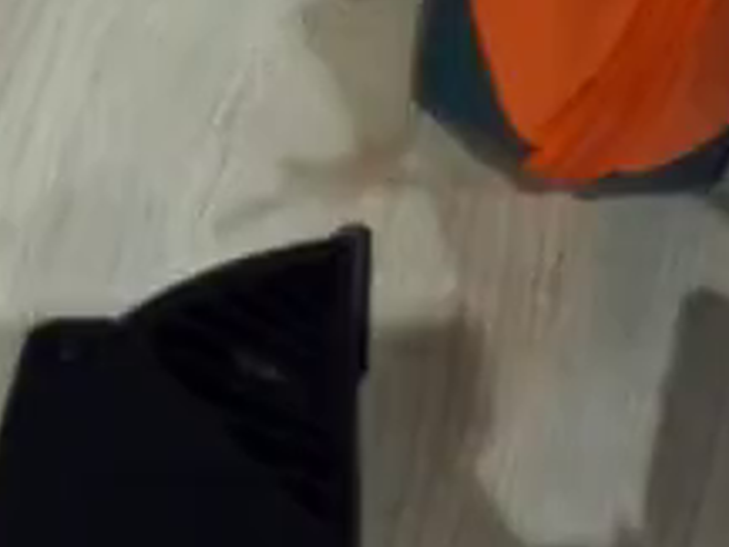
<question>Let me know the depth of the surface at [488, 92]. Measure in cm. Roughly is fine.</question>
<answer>28</answer>
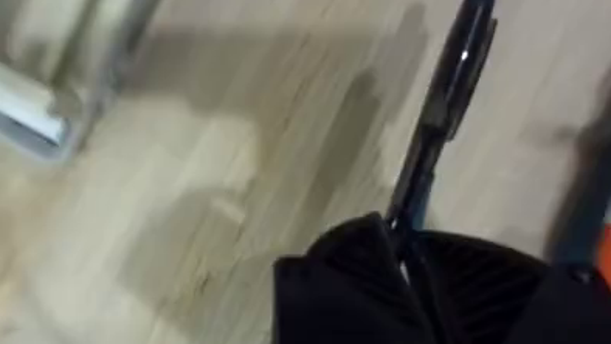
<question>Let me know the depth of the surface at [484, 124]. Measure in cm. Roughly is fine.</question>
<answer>29</answer>
